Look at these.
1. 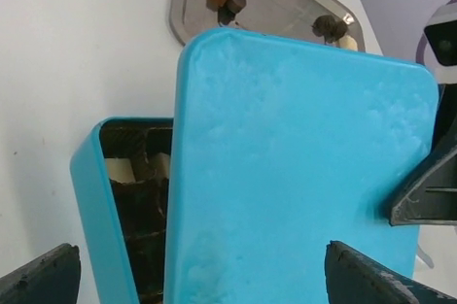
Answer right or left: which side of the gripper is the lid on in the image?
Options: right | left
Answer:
right
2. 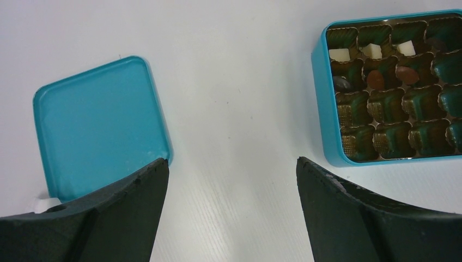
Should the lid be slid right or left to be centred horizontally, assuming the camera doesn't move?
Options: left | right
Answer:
right
